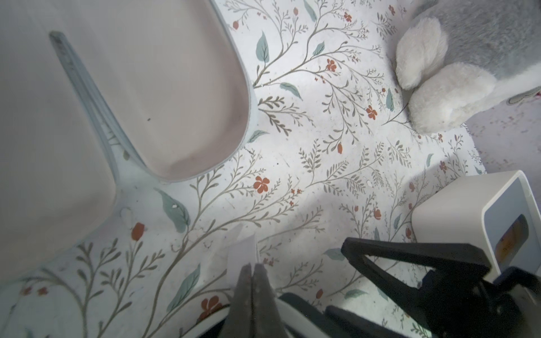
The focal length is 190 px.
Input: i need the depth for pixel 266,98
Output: Approximately 16.9cm
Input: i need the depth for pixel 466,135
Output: Approximately 34.5cm
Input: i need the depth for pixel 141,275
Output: Approximately 11.0cm
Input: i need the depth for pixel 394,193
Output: Approximately 22.2cm
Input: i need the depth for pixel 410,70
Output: Approximately 25.4cm
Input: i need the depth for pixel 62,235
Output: Approximately 9.9cm
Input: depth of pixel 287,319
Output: Approximately 8.0cm
